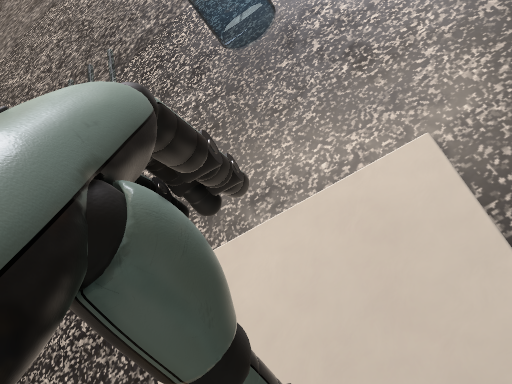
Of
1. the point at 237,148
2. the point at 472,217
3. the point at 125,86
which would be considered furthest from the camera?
the point at 237,148

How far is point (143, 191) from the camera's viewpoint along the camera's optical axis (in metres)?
0.094

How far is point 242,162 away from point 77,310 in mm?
467

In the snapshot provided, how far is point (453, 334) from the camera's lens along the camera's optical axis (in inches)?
13.37

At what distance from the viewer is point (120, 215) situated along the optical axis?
0.289 feet

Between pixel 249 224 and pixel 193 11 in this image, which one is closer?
pixel 249 224

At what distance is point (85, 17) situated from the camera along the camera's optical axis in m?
1.050

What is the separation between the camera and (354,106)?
0.507m

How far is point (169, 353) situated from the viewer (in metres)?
0.097

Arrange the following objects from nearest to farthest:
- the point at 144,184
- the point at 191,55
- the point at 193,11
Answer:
the point at 144,184
the point at 191,55
the point at 193,11

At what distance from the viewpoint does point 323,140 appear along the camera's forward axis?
19.88 inches

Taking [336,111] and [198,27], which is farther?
[198,27]

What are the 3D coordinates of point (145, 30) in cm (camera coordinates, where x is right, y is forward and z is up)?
(-20.6, 86.1, 30.1)

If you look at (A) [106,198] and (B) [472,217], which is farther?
(B) [472,217]

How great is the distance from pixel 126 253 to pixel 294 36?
586 millimetres

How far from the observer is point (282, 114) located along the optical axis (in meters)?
0.559

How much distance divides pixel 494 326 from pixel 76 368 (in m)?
0.434

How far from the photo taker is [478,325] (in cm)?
33.4

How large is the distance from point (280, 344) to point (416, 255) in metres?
0.140

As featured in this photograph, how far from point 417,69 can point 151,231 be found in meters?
0.462

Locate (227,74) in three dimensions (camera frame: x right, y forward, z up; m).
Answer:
(-0.041, 0.658, 0.168)

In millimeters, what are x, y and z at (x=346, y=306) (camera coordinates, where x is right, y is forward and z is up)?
(77, 392, -97)

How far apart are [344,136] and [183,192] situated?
0.312 m
